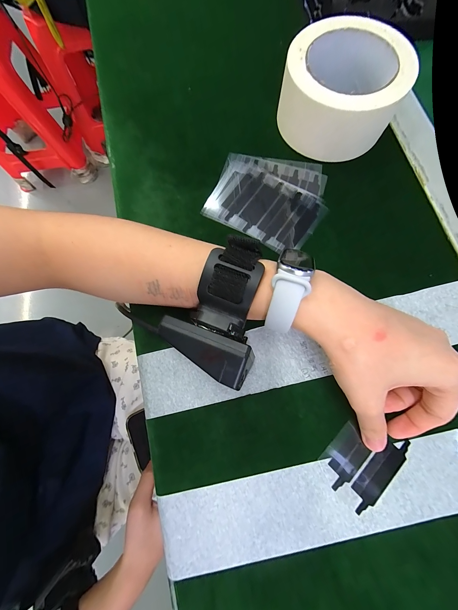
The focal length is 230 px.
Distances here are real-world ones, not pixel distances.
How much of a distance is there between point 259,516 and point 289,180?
0.293m

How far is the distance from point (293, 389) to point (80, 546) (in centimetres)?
30.4

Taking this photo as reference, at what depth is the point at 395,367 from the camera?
0.450 feet

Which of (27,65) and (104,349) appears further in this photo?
(27,65)

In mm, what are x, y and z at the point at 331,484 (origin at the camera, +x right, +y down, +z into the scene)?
(76, 133, 171)

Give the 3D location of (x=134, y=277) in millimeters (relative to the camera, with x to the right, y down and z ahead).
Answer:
(-66, -19, 161)

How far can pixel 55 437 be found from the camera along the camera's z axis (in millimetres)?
296

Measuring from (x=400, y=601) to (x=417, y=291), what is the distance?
0.225 m

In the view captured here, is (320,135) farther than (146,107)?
No

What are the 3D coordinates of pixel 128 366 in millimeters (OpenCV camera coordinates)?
(-157, 96, 361)

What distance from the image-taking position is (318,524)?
0.166 m

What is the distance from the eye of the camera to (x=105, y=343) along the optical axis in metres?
0.405

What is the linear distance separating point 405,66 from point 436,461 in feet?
1.079

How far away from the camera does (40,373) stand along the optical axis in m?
0.255

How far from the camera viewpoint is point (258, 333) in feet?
0.657

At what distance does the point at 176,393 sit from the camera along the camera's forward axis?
190 mm

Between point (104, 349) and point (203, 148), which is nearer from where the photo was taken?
point (203, 148)

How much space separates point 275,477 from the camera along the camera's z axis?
17.3 centimetres

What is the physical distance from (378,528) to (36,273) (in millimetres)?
305

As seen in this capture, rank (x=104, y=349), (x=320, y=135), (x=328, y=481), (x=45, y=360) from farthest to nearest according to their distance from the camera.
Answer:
(x=104, y=349) > (x=45, y=360) > (x=320, y=135) > (x=328, y=481)

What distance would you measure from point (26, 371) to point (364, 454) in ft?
1.053

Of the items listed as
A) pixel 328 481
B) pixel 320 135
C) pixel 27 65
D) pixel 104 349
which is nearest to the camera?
pixel 328 481

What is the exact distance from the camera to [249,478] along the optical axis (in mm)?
173
